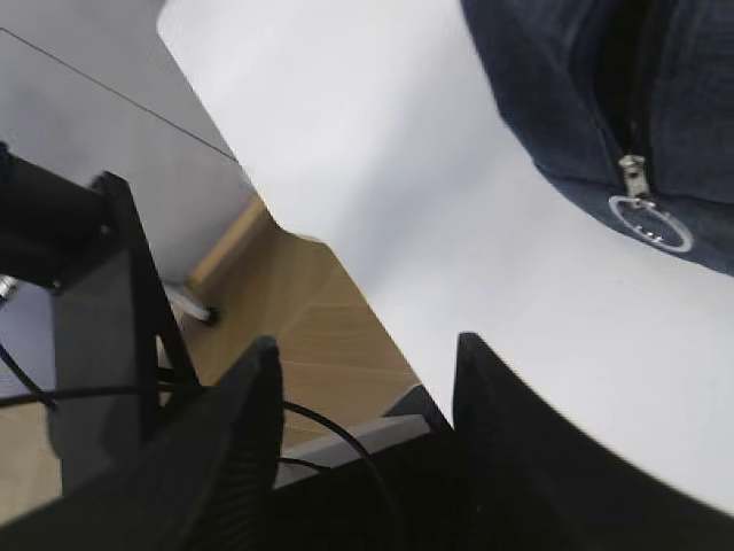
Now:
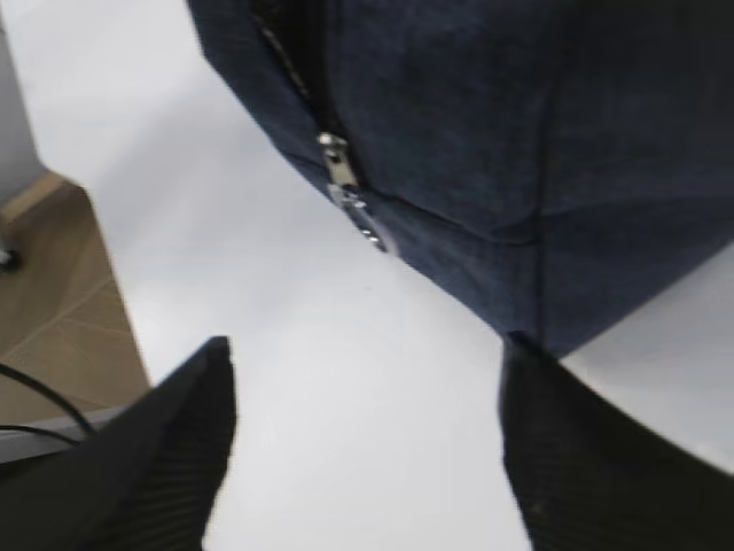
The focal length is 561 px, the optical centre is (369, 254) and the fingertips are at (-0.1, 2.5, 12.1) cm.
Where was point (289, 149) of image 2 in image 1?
[567, 175]
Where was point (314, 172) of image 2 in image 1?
[593, 189]
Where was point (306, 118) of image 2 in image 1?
[606, 147]
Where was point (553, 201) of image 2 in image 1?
out of view
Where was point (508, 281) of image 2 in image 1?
out of view
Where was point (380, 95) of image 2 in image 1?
[715, 119]
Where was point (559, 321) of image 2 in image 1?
out of view
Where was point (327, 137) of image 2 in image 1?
[628, 158]
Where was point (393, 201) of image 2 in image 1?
[681, 200]
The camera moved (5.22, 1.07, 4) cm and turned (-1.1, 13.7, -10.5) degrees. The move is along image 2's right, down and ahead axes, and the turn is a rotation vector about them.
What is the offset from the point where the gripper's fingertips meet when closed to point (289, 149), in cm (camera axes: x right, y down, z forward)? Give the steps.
Same point in image 1: (567, 175)
Lens distortion: small
Corrected for the turn = (567, 175) rotated by (1.1, -13.7, 10.5) degrees = (438, 192)
Disparity in x = 438 - 289 = 149 px
Pixels from centre = 438 - 369 = 69 px
Depth = (focal length · move right - pixels from centre · move ahead) / disparity = (561 · 5.22 - 69 · 4) / 149 = (2928.42 - 276) / 149 = 2652.42 / 149 = 17.8 cm
Right of the camera = (x - centre x) · depth / focal length = (289 - 369) · 17.8 / 561 = -2.5 cm
Down from the camera = (y - centre y) · depth / focal length = (149 - 254) · 17.8 / 561 = -3.3 cm
From the fingertips = (right, down, depth) - fingertips = (-2.5, -3.3, 17.8) - (-0.1, 2.5, 12.1) = (-2.4, -5.8, 5.7) cm
Between the fingers? no
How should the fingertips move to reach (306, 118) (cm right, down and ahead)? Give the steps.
Same point in image 1: (606, 147)
Lens distortion: small
Corrected for the turn = (606, 147) rotated by (1.1, -13.7, 10.5) degrees = (476, 174)
Disparity in x = 476 - 306 = 170 px
Pixels from centre = 476 - 369 = 107 px
Depth = (focal length · move right - pixels from centre · move ahead) / disparity = (561 · 5.22 - 107 · 4) / 170 = (2928.42 - 428) / 170 = 2500.42 / 170 = 14.7 cm
Right of the camera = (x - centre x) · depth / focal length = (306 - 369) · 14.7 / 561 = -1.7 cm
Down from the camera = (y - centre y) · depth / focal length = (118 - 254) · 14.7 / 561 = -3.6 cm
From the fingertips = (right, down, depth) - fingertips = (-1.7, -3.6, 14.7) - (-0.1, 2.5, 12.1) = (-1.6, -6.1, 2.6) cm
Between the fingers? no
